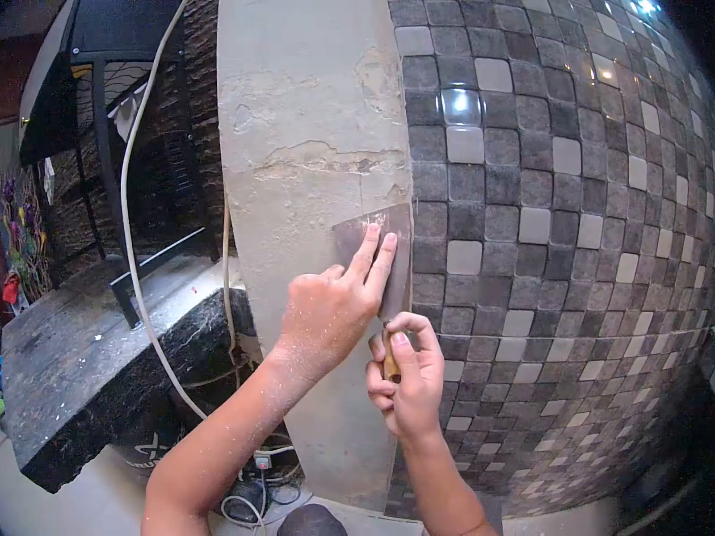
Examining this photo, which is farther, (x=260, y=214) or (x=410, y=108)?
(x=260, y=214)

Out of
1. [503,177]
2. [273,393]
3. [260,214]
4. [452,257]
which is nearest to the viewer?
[273,393]

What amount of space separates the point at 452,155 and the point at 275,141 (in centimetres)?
21.2

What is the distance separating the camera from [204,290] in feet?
1.372

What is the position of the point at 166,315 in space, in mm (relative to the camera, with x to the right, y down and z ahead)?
(-299, 75, 351)

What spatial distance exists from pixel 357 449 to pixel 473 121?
61.5cm

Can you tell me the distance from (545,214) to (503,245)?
0.063 metres

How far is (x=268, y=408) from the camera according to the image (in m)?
0.210

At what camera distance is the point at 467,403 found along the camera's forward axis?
1.191ft

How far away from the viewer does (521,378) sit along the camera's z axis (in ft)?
1.063

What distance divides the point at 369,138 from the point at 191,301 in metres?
0.367

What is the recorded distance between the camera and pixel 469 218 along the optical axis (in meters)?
0.275

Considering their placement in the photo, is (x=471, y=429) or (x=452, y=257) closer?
(x=452, y=257)

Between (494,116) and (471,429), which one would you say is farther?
(471,429)

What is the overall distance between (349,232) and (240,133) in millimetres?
202

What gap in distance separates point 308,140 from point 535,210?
0.273 metres

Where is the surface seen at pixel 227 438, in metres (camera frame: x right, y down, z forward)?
(-0.113, 0.154, 0.190)

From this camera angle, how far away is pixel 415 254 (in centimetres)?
30.8

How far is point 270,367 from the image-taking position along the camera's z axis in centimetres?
22.4

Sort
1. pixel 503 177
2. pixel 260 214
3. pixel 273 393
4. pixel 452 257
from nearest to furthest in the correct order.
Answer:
pixel 273 393 < pixel 503 177 < pixel 452 257 < pixel 260 214

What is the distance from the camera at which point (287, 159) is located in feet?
1.033

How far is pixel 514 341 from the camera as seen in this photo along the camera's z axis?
0.309m

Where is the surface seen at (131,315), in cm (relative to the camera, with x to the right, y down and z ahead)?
(-35.7, 7.6, 32.2)
